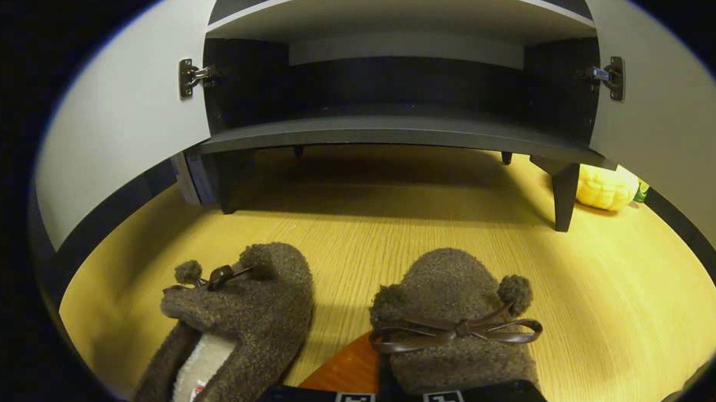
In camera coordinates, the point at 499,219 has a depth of 275 millimeters.
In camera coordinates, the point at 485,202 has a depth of 315 millimeters.
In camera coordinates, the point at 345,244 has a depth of 266 millimeters.
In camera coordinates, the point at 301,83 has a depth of 458 millimeters.
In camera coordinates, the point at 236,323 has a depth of 110 millimeters.
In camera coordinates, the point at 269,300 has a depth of 141 millimeters.
